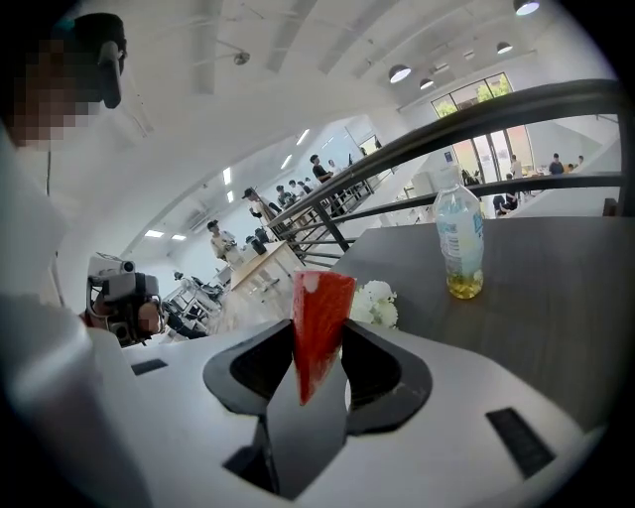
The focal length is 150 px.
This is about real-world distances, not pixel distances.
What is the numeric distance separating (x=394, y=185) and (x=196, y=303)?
23.155 feet

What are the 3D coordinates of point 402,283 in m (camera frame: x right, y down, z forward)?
(0.202, 0.081, 0.326)

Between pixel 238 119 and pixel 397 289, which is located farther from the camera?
pixel 238 119

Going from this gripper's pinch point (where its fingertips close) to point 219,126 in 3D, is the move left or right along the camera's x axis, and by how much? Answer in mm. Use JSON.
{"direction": "left", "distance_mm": 1593}

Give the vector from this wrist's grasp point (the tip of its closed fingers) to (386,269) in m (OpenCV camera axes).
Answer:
(0.199, 0.003, 0.290)

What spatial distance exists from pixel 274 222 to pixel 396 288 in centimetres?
186.7

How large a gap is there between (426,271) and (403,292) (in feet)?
0.246

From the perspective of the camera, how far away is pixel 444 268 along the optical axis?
0.275m

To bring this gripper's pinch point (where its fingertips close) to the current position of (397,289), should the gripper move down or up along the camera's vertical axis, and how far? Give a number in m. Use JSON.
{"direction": "down", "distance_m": 0.041}

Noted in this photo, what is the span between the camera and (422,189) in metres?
5.792

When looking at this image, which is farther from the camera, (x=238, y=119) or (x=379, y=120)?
(x=379, y=120)

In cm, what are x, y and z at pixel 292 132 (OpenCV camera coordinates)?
(-49.9, -226.5, 244.3)

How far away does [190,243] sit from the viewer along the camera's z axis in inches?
209.88

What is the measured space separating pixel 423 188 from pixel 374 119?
12.804ft

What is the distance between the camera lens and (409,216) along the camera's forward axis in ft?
13.285

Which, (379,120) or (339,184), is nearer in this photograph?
(339,184)

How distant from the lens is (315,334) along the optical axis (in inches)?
3.07

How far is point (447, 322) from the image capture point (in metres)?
0.191

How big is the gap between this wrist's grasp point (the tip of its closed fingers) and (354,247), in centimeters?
52.5

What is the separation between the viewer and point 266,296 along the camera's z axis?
2964 millimetres

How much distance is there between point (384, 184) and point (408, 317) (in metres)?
4.089

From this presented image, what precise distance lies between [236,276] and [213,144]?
81.76 inches

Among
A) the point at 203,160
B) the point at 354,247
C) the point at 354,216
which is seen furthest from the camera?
the point at 203,160

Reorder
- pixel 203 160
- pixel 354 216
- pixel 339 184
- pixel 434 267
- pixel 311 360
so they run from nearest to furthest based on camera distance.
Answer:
pixel 311 360
pixel 434 267
pixel 339 184
pixel 354 216
pixel 203 160

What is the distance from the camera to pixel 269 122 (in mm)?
2183

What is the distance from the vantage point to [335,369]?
0.251 meters

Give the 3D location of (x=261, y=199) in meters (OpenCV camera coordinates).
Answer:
(-1.038, -0.908, 2.576)
